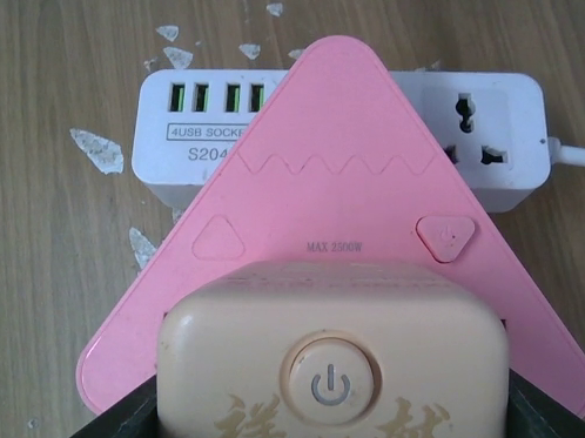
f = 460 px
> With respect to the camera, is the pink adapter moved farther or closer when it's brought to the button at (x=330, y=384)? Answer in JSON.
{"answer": "closer"}
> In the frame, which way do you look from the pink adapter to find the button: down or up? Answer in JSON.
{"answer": "down"}
